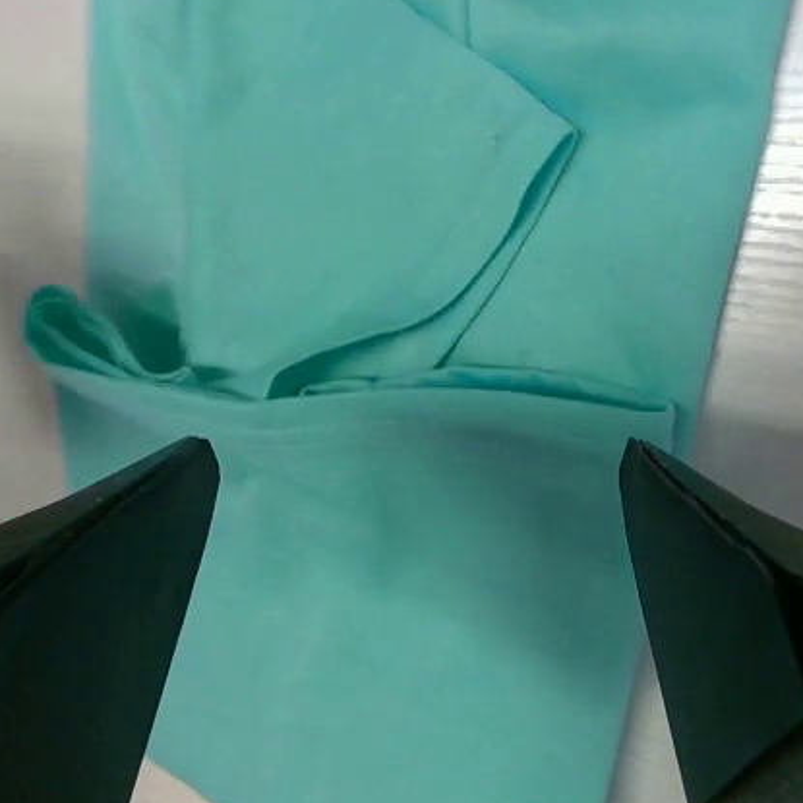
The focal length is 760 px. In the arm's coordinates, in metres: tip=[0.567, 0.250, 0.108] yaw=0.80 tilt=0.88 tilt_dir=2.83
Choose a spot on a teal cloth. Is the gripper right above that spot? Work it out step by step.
Teal cloth: at (424, 153)
Going straight down, the gripper lands at: (554, 403)
Error right in the picture ≈ -0.048 m
Error up in the picture ≈ 0.074 m
Picture right, in the arm's axes = (cos(yaw), sin(yaw)) = (cos(0.80), sin(0.80)) = (0.697, 0.717)
Picture up, in the arm's axes = (-sin(yaw), cos(yaw)) = (-0.717, 0.697)
Move = error right × picture right + error up × picture up = -0.048 × (0.697, 0.717) + 0.074 × (-0.717, 0.697) = (-0.087, 0.017) m
Target = tip + move = (0.567, 0.250) + (-0.087, 0.017) = (0.480, 0.267) m
Length of the move = √((-0.087)² + 0.017²) = 0.089 m
Lined up (within 0.02 m)? 0.089 ≥ 0.02, so no
